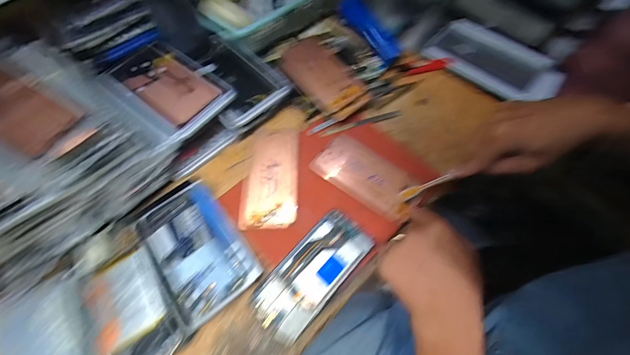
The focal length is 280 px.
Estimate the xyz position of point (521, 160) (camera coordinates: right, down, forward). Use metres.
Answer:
(0.231, -0.019, 0.310)

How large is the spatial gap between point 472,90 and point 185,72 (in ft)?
1.430

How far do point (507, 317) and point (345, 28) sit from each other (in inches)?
19.52

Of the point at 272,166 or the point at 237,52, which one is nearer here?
the point at 272,166

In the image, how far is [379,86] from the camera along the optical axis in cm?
44.2

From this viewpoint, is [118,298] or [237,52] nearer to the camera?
[118,298]

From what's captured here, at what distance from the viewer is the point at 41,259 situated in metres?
0.309

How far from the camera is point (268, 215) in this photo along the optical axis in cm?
36.9

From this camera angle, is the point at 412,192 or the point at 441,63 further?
the point at 441,63

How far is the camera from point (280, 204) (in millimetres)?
374

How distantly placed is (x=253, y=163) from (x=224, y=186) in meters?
0.053

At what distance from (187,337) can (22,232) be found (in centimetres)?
20.2

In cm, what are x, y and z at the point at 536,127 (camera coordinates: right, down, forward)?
(22.9, -5.1, 28.6)

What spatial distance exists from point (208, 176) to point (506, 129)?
37.6 cm

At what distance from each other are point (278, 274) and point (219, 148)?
0.206 metres

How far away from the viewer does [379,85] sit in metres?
0.443

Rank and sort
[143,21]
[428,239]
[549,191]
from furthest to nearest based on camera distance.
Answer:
[549,191] > [143,21] > [428,239]

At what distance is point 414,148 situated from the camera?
410mm

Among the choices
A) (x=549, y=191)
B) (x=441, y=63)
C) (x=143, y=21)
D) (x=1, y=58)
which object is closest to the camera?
(x=1, y=58)

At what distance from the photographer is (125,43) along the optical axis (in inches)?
15.72

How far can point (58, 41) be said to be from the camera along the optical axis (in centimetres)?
38.3

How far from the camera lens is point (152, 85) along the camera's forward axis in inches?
15.42

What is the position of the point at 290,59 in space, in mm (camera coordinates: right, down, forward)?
(-40, -192, 452)
